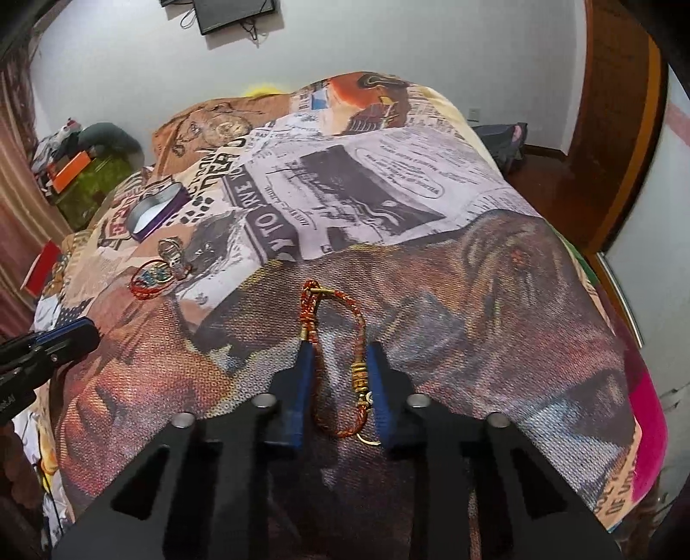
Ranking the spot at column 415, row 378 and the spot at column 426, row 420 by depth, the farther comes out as the spot at column 415, row 378.
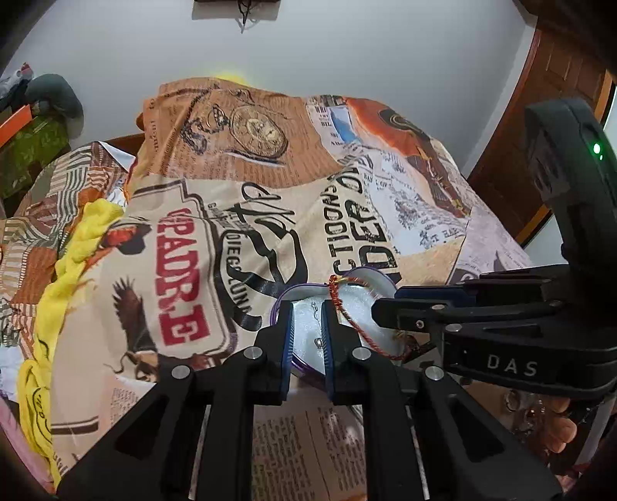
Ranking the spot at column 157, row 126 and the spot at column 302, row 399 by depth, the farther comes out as the spot at column 157, row 126.
